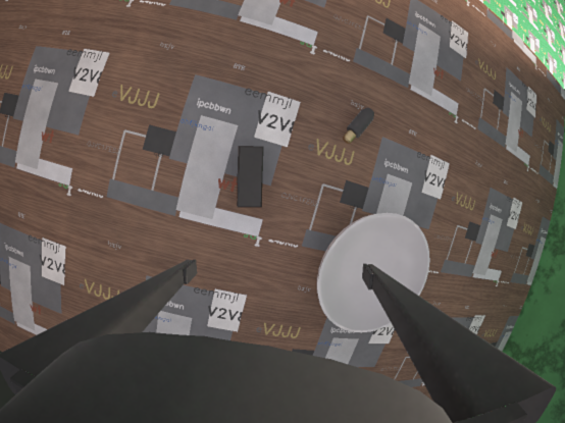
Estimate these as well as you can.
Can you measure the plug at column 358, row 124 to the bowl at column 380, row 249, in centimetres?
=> 16.2 centimetres
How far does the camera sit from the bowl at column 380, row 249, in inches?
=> 14.0 inches
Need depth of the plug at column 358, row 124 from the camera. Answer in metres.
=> 0.307 metres
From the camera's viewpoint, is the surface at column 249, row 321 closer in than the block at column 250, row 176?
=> nope
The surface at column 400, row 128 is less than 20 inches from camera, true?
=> yep
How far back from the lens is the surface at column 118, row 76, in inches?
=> 10.3 inches
